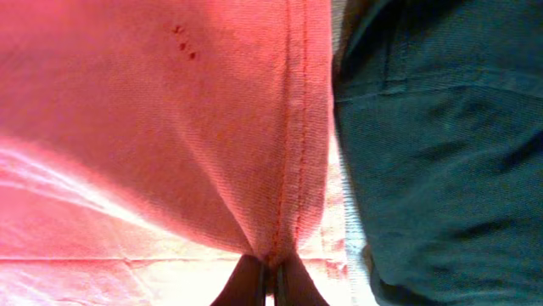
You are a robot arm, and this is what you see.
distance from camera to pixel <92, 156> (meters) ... 0.165
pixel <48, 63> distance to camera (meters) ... 0.145
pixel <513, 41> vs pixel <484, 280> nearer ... pixel <513, 41>
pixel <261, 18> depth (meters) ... 0.118
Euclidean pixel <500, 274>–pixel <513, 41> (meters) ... 0.127
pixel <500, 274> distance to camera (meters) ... 0.153
